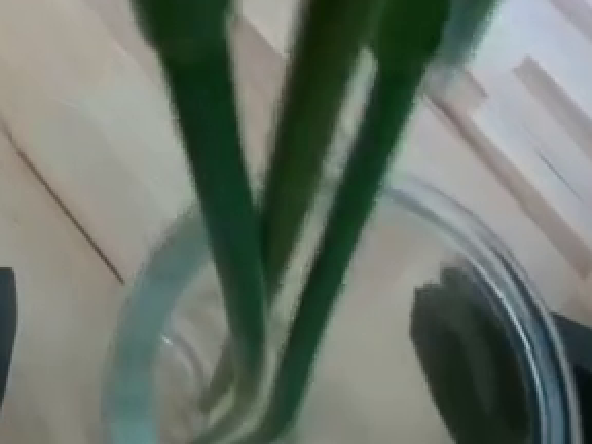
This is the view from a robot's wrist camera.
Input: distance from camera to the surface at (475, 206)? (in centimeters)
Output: 27.6 cm
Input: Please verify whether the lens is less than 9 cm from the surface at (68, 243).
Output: no
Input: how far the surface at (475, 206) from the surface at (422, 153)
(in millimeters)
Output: 29 mm
